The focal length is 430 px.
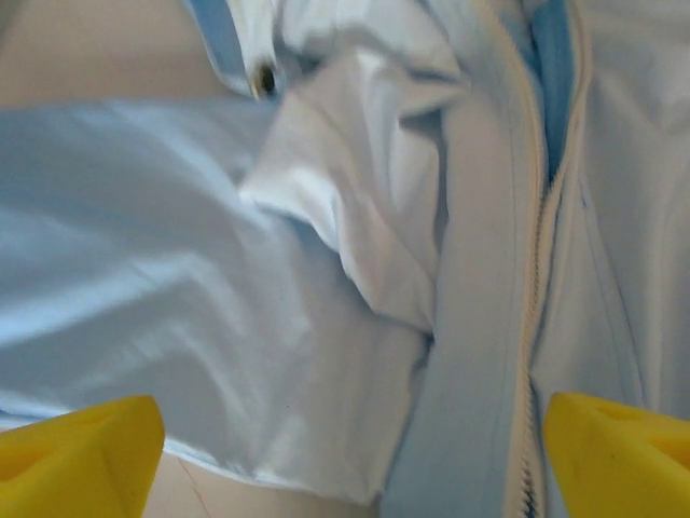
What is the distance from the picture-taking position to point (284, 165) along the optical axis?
0.680ft

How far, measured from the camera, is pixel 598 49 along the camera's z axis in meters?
0.270

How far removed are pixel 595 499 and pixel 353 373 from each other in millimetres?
121

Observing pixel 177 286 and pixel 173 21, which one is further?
pixel 173 21

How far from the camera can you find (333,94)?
0.216 meters

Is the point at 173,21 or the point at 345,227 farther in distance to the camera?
the point at 173,21

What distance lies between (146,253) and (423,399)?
146 millimetres

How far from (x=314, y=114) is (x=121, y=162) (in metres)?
0.116

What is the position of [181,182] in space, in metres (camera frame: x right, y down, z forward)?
(-0.090, -0.041, 0.232)

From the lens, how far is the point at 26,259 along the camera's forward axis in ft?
0.610

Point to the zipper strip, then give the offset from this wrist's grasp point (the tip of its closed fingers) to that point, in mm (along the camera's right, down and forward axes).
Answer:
(530,324), offset (77, -7, 85)

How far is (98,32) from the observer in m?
0.295

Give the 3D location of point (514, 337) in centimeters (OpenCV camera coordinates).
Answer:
(6.9, 3.2, 17.3)

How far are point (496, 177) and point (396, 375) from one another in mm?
108

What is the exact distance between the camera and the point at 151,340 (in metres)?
0.185

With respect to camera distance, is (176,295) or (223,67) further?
(223,67)

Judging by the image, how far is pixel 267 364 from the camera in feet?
0.622

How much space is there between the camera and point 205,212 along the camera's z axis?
22.4 centimetres
